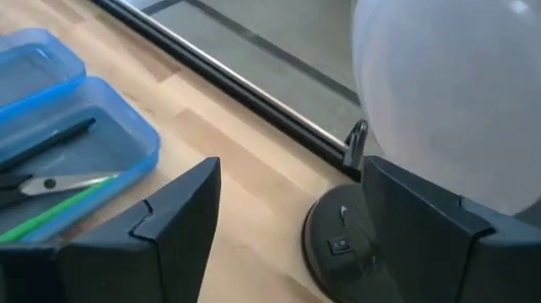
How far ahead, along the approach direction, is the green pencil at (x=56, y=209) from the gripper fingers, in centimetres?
14.7 centimetres

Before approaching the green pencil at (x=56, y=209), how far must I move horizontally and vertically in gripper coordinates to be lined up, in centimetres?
19.6 centimetres to the left, 12.1 centimetres down

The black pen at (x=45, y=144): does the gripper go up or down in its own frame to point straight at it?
down

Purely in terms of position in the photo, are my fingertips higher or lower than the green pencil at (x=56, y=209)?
higher

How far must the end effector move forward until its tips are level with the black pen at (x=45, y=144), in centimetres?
21.6 centimetres

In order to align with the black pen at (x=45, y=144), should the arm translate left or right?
left

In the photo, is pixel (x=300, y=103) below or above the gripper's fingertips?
above

